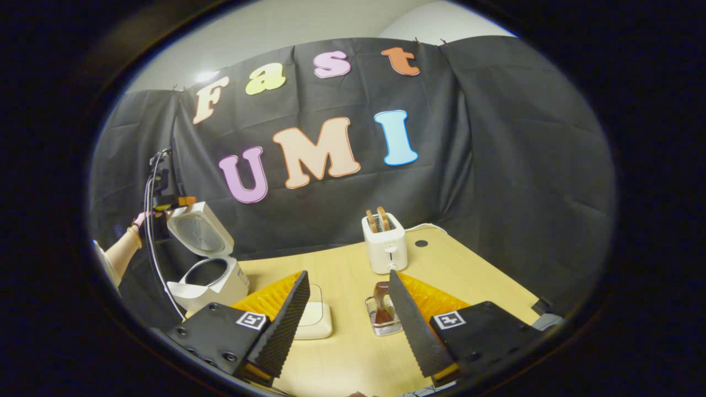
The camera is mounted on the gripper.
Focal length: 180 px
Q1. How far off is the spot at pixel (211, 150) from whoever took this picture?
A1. 27.4 in

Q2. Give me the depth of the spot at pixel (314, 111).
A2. 28.8 in

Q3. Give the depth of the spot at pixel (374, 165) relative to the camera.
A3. 32.2 in

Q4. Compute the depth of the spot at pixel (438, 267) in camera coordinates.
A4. 20.6 in

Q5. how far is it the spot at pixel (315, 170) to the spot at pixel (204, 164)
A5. 26.3 in

